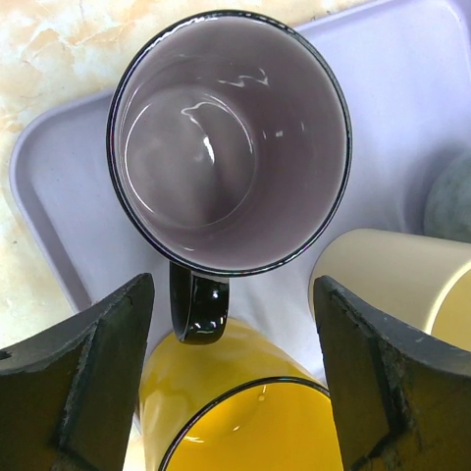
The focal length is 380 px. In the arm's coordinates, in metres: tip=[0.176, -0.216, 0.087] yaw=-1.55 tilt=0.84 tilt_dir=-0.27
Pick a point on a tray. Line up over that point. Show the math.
Tray: at (410, 61)
Spot straight below the gripper: (232, 284)
Error right in the picture ≈ 0.143 m
Error up in the picture ≈ 0.125 m
Picture right, in the arm's axes = (cos(yaw), sin(yaw)) = (cos(-1.55), sin(-1.55)) = (0.021, -1.000)
Picture up, in the arm's axes = (-sin(yaw), cos(yaw)) = (1.000, 0.021)
Move = error right * picture right + error up * picture up = 0.143 * (0.021, -1.000) + 0.125 * (1.000, 0.021) = (0.128, -0.140) m
Target = tip + move = (0.176, -0.216) + (0.128, -0.140) = (0.304, -0.356) m
Length of the move = sqrt(0.128^2 + (-0.140)^2) = 0.190 m
Lined up before moving (within 0.02 m)? 0.190 >= 0.02, so no
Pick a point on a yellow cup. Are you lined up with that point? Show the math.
Yellow cup: at (217, 419)
Spot straight below the gripper: (232, 284)
Error right in the picture ≈ 0.011 m (measured parallel to the ground, though from here the point appears left of the landing spot)
Error up in the picture ≈ -0.095 m
Picture right, in the arm's axes = (cos(yaw), sin(yaw)) = (cos(-1.55), sin(-1.55)) = (0.021, -1.000)
Picture up, in the arm's axes = (-sin(yaw), cos(yaw)) = (1.000, 0.021)
Move = error right * picture right + error up * picture up = 0.011 * (0.021, -1.000) + (-0.095) * (1.000, 0.021) = (-0.095, -0.013) m
Target = tip + move = (0.176, -0.216) + (-0.095, -0.013) = (0.081, -0.229) m
Length of the move = sqrt((-0.095)^2 + (-0.013)^2) = 0.096 m
Lined up (within 0.02 m)? 0.096 >= 0.02, so no
